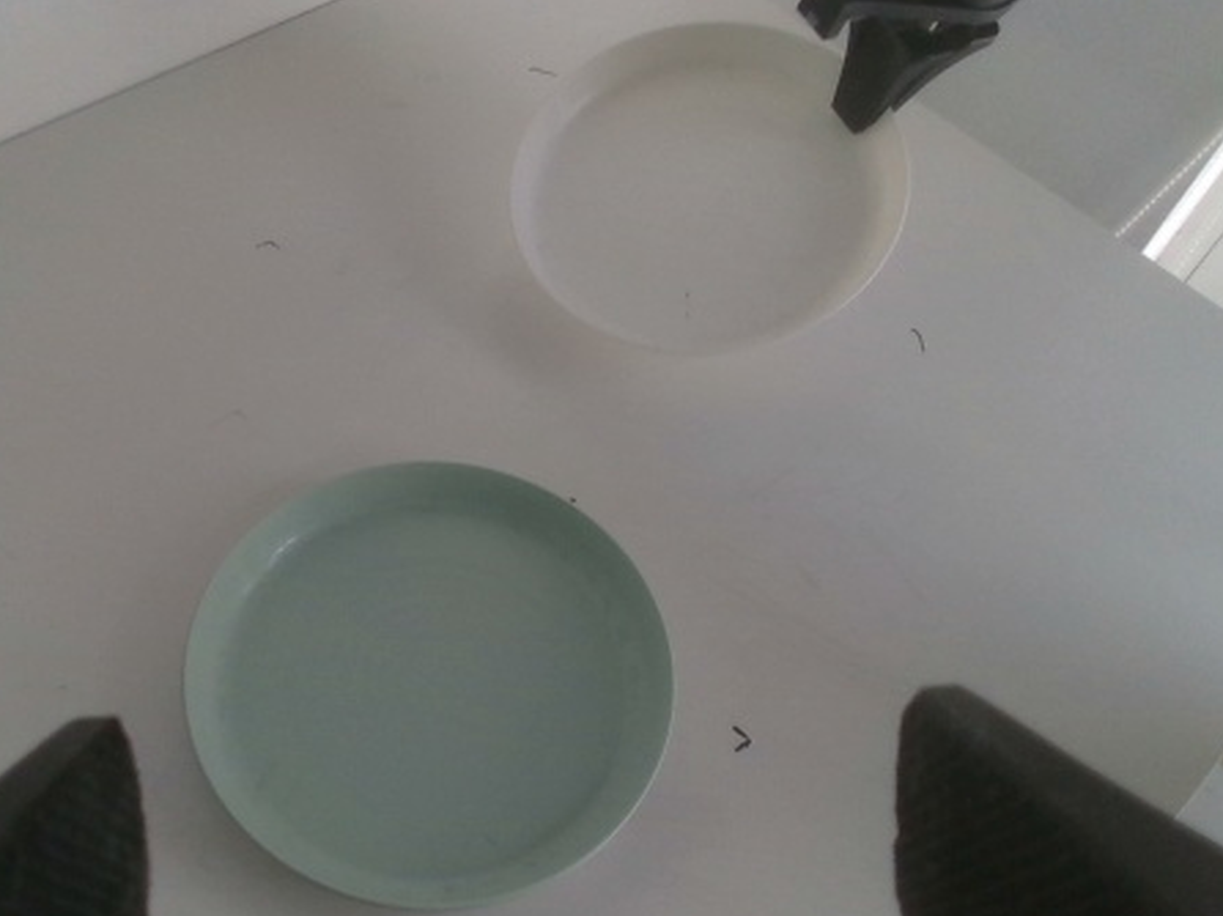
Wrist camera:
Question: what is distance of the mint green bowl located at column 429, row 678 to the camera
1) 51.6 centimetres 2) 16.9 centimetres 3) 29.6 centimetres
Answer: 1

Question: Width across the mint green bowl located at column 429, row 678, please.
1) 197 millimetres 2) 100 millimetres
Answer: 1

